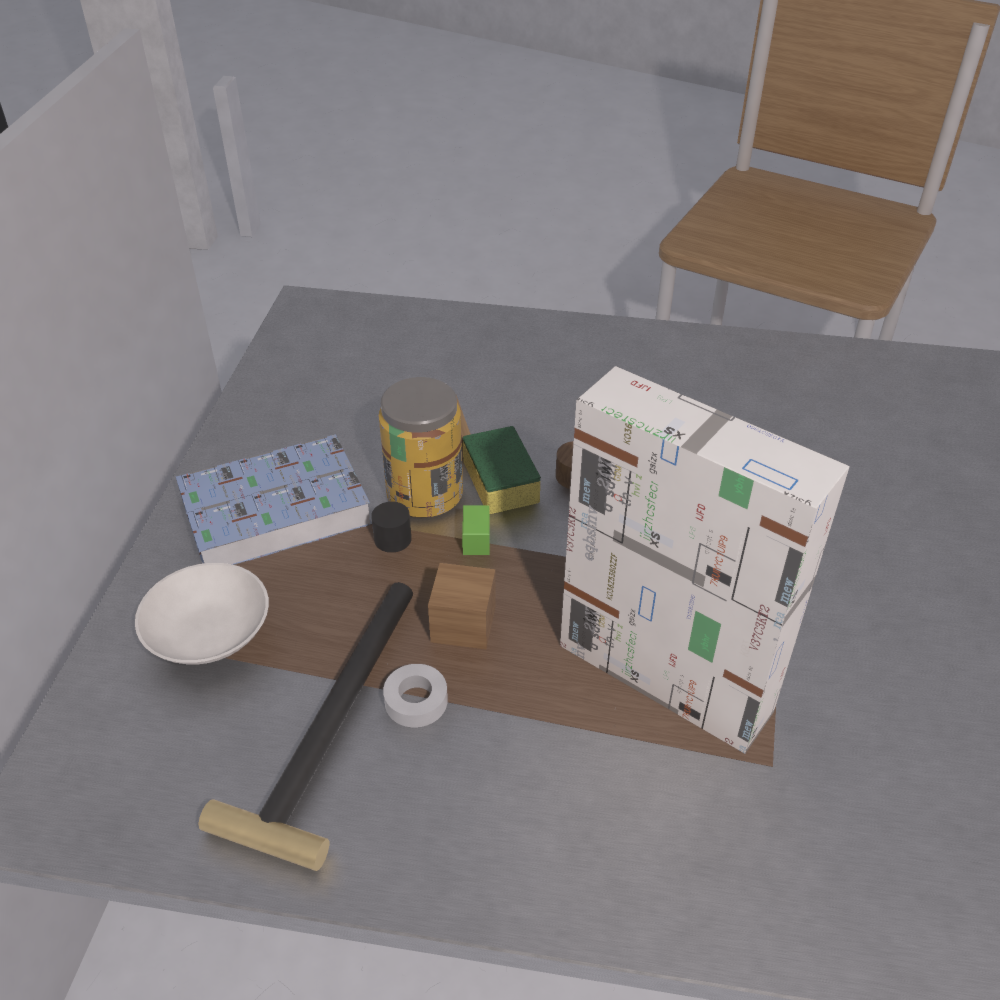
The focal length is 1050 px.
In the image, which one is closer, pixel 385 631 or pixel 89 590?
pixel 385 631

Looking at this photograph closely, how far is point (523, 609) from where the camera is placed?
109.2 centimetres

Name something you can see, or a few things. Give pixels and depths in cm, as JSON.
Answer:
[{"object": "book", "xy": [273, 501], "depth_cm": 116.0}, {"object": "bowl", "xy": [201, 613], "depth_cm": 108.2}]

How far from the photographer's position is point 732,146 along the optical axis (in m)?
3.335

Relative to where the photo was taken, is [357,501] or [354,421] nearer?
[357,501]

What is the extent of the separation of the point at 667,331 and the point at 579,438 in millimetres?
649

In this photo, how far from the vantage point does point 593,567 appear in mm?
949

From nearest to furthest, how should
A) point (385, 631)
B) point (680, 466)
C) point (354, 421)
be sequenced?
1. point (680, 466)
2. point (385, 631)
3. point (354, 421)

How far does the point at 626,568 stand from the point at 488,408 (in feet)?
1.539

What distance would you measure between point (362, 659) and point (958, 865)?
21.97 inches

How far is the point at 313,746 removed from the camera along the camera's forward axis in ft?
3.089

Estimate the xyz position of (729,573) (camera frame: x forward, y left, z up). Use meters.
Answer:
(0.843, -0.185, -0.059)

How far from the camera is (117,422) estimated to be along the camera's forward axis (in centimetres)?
138.9

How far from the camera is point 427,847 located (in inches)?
35.35

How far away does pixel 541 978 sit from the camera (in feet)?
4.740

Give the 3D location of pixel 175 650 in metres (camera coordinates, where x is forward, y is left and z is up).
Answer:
(1.043, 0.323, -0.150)

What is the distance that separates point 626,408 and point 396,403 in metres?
0.357

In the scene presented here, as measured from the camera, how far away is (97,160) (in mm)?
1266
